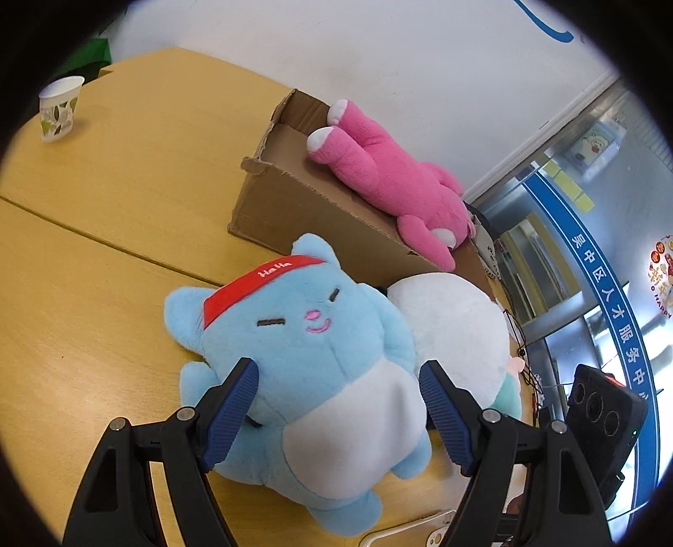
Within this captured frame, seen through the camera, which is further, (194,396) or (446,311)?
(446,311)

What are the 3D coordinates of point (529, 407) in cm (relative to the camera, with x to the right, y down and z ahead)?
(54.0, 32.4, 50.9)

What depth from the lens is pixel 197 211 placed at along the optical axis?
196mm

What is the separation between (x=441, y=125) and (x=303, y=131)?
0.631 m

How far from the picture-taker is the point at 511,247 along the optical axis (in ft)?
2.810

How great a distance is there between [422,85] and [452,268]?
2.151 feet

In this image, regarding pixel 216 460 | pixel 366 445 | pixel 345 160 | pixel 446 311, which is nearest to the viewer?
pixel 216 460

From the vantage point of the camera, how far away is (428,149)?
2.727 feet

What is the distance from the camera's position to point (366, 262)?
251 millimetres

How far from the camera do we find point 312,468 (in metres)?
0.101

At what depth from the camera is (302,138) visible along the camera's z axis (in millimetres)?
396

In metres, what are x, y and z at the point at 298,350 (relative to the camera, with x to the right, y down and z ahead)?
(-0.017, 0.028, 0.119)

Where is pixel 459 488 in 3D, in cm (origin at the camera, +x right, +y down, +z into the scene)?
(15.6, 24.7, 22.3)

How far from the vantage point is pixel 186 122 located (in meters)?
0.237

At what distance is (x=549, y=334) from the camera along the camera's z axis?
651mm

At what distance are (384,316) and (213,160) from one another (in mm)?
238

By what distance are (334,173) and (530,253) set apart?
859 mm

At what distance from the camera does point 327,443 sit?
0.345ft

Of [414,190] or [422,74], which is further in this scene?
[422,74]

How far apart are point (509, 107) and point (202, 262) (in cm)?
110.6

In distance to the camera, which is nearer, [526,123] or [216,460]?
[216,460]

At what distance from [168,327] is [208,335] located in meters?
0.035

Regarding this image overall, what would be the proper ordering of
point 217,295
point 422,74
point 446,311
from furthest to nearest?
point 422,74 → point 446,311 → point 217,295
